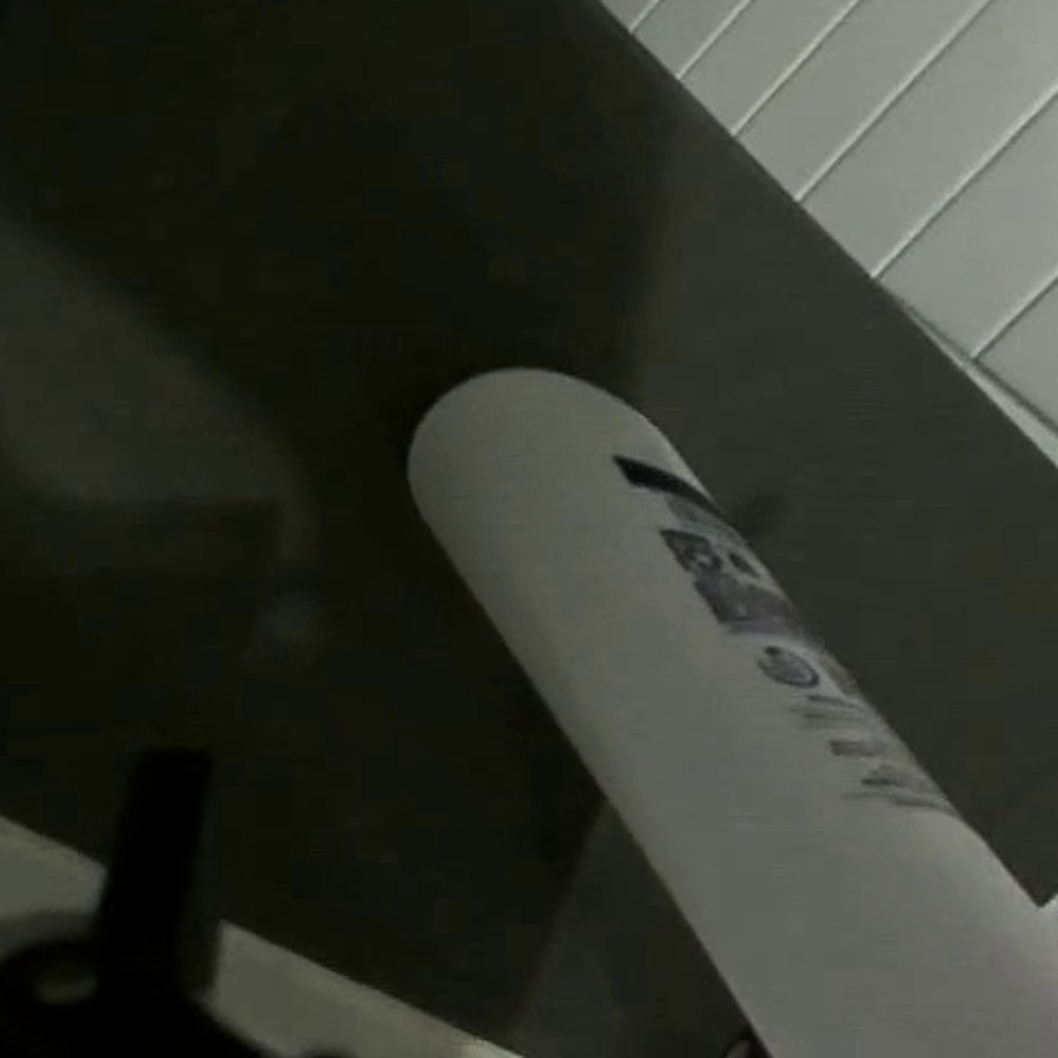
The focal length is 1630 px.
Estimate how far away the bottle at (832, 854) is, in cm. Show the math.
Actual span ≈ 4.4 cm
Opposite edges: (709, 958), (928, 773)
Span in the image = √((928 − 709)² + (958 − 773)²) = 287 px
Depth = focal length × actual span ÷ span in the image = 1630 × 4.4 ÷ 287 = 25.0 cm
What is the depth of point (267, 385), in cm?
32.9
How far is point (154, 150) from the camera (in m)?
0.295
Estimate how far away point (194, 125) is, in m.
0.294
